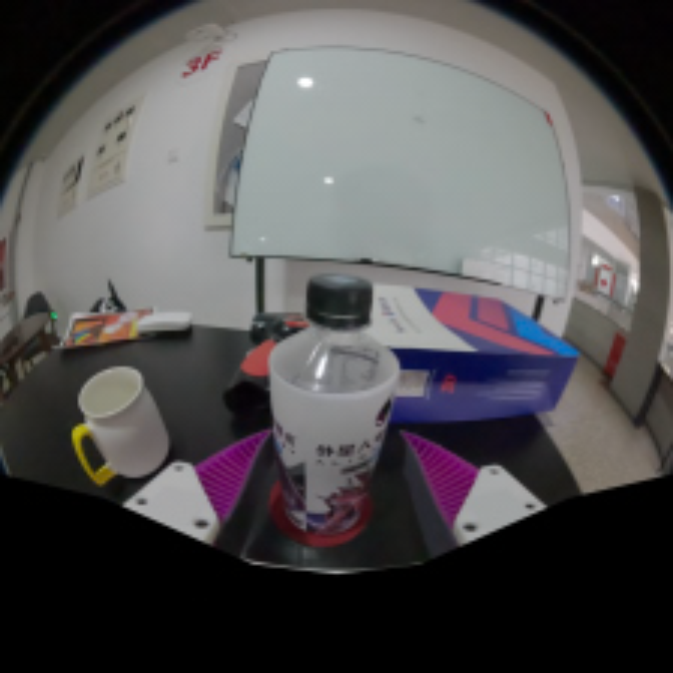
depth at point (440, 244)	706 millimeters.
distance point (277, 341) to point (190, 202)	1174 millimeters.
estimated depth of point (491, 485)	82 millimeters.
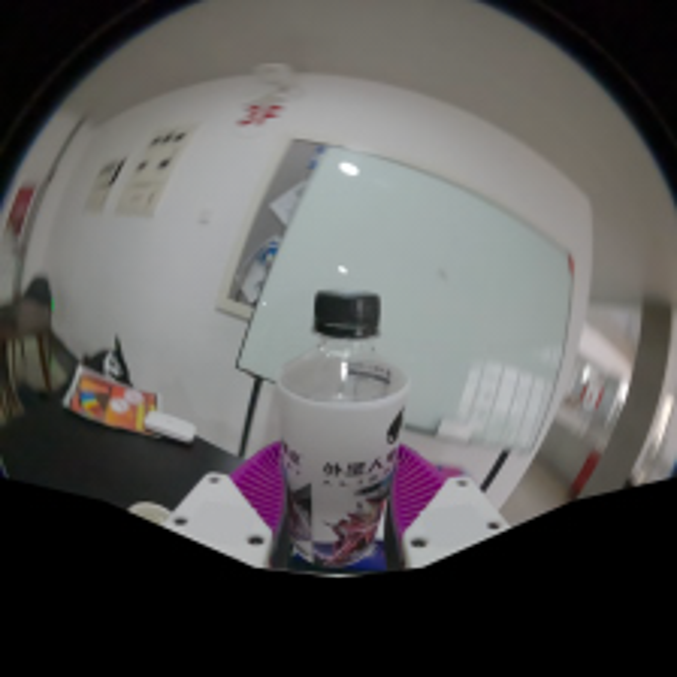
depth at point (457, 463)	1261 millimeters.
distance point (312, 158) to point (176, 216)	854 millimeters.
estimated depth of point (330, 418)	92 millimeters.
